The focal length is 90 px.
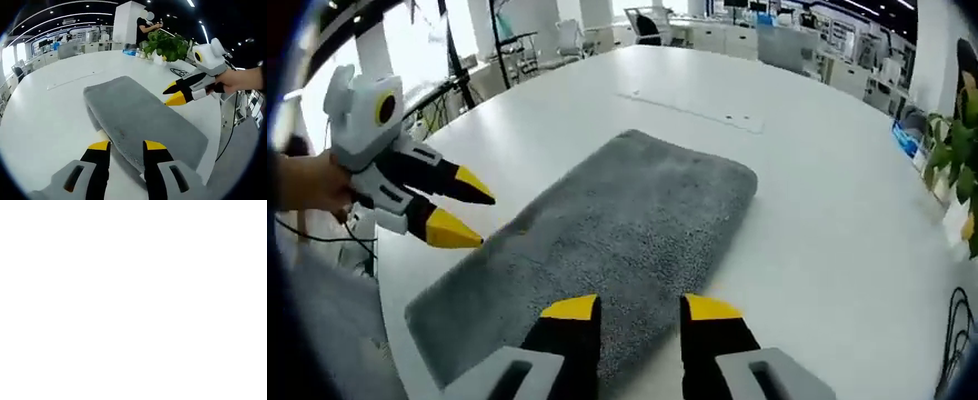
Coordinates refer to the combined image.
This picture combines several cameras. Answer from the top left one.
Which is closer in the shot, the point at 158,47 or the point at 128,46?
the point at 158,47

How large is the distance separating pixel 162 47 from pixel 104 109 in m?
0.586

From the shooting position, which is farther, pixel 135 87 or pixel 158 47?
pixel 158 47

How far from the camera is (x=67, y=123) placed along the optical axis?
0.553 feet

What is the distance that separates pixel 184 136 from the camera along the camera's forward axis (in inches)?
6.57

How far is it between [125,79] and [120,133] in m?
0.210

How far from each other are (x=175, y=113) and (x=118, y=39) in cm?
336.6

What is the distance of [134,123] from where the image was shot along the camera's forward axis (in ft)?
0.603

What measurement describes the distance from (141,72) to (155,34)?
435 millimetres

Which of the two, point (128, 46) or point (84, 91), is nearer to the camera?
point (84, 91)

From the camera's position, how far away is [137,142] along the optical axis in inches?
5.91

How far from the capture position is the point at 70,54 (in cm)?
152.1

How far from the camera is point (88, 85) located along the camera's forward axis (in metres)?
0.299

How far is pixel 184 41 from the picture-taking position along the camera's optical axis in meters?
0.480

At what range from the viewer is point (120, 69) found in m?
0.443

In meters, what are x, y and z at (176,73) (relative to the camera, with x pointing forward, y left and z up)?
(0.542, -0.329, 0.200)

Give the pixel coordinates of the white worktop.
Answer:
(45, 112)

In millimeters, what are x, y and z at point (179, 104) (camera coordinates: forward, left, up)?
(173, -106, -5)
